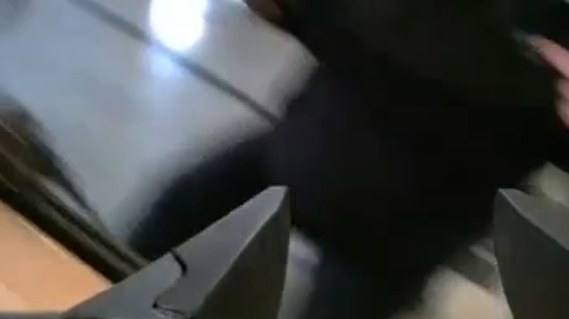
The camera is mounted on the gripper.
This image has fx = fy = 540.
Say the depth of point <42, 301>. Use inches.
Point <42, 301> sits about 14.5 in away.
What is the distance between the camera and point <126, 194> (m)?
I'd estimate 1.717 m.
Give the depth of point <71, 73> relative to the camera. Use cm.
Roughly 215.4 cm.
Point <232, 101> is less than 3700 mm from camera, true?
yes
